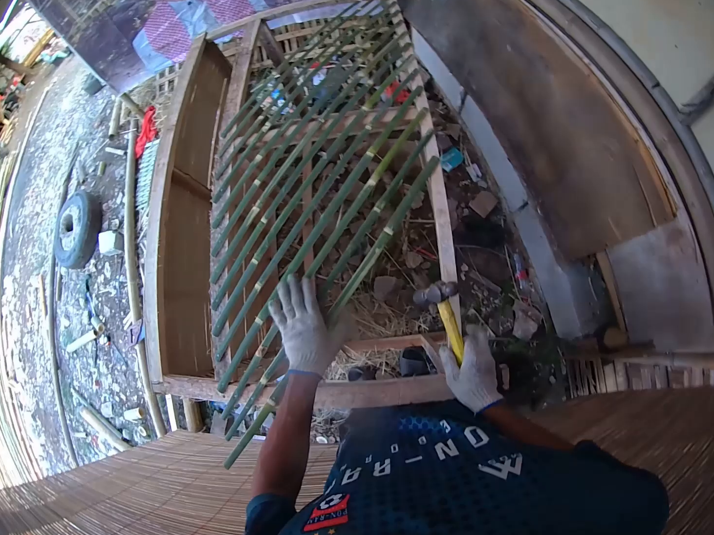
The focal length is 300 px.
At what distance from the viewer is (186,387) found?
591mm

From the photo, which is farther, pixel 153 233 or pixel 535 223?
pixel 535 223

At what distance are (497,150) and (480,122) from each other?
6.49 inches

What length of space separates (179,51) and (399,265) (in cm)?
180.5

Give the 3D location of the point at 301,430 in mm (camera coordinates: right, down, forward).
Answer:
(-90, 266, 432)

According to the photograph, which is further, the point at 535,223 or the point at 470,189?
the point at 470,189

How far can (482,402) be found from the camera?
0.442 m

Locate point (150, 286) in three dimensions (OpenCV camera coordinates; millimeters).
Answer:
(-528, 52, 636)

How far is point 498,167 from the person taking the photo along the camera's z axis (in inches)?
48.22

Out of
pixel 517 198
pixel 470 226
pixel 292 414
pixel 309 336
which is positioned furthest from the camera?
pixel 470 226

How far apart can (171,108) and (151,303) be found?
59.8 cm

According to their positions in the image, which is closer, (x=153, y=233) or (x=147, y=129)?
(x=153, y=233)

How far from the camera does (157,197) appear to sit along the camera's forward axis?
0.675 meters

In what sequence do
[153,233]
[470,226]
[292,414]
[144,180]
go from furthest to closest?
[144,180]
[470,226]
[153,233]
[292,414]

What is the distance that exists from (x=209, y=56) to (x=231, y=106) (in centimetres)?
51.8

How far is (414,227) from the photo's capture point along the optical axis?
1.390m

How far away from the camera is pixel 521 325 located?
116.1 cm

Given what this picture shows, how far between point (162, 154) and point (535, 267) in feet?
4.984

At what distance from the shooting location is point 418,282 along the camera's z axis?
4.405 ft

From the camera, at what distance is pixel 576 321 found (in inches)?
38.88

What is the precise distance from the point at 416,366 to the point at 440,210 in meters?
0.946

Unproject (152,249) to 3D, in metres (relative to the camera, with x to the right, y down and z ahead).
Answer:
(-0.541, -0.045, 0.661)

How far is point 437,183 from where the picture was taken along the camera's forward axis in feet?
1.923
